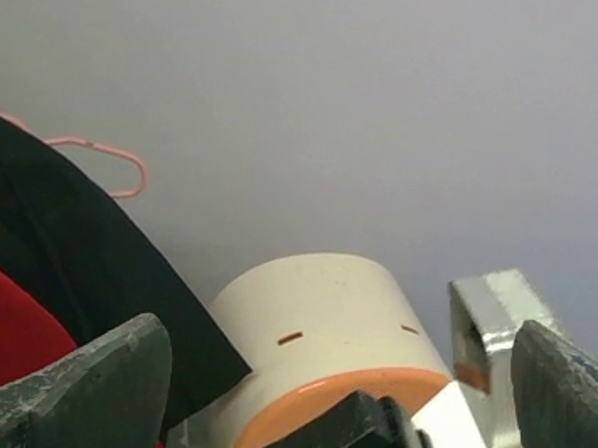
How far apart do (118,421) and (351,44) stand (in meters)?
0.609

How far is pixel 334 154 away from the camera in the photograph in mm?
755

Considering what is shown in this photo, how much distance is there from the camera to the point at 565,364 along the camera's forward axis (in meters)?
0.109

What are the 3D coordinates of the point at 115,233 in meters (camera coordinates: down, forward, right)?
(0.007, 0.498, -0.120)

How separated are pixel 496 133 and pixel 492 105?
35 mm

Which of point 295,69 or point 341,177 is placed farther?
point 341,177

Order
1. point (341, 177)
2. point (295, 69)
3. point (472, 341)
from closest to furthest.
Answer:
point (472, 341) → point (295, 69) → point (341, 177)

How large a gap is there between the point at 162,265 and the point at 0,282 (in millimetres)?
181

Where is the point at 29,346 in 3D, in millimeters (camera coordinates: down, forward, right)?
(61, 372, -132)

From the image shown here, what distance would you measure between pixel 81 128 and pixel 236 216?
0.582ft

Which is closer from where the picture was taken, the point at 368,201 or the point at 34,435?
the point at 34,435

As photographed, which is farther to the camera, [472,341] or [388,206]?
[388,206]

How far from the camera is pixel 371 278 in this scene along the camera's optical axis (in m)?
0.717

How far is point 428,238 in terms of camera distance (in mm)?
835

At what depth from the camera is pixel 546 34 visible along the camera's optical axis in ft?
2.331

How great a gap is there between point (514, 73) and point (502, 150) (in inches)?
3.60

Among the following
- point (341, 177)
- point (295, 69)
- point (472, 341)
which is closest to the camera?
point (472, 341)

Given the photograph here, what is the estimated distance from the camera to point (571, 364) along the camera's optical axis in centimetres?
10.8

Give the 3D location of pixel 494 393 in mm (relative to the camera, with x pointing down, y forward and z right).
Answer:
(46, 194, 54)

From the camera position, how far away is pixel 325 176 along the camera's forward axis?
30.20 inches

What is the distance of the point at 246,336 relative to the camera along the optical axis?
659 millimetres

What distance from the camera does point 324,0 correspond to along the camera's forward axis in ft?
2.174

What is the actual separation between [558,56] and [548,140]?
0.098 m
